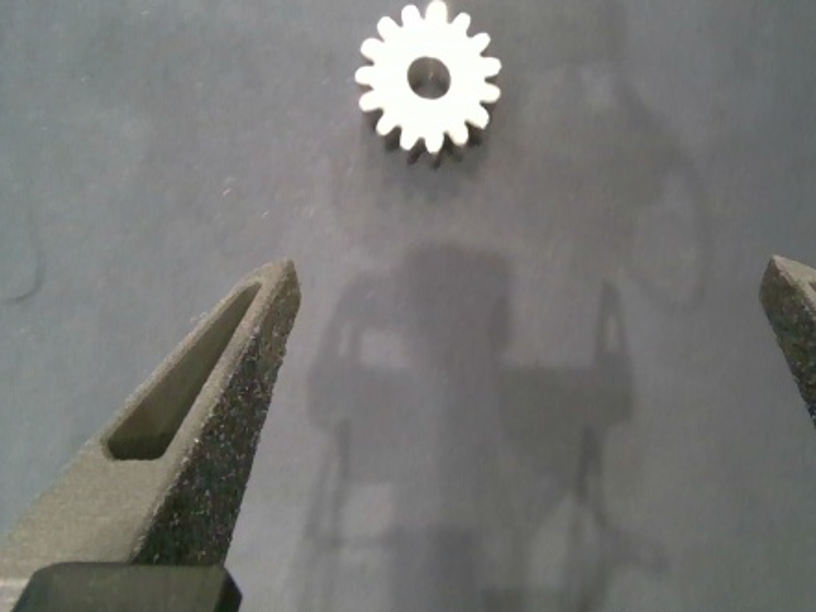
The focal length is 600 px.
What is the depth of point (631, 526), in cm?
25.6
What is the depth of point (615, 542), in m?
0.256
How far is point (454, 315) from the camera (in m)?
0.243
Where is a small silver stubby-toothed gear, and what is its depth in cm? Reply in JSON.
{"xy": [432, 41], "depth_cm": 20.6}
